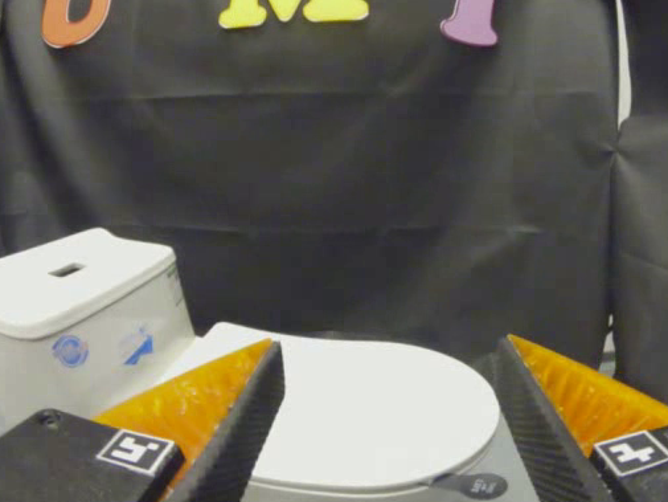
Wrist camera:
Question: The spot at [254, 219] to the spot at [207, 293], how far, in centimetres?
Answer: approximately 31.5 cm

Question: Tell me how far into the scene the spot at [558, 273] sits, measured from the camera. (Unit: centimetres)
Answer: approximately 97.7 cm

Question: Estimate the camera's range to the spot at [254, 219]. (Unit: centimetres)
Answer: approximately 112.3 cm

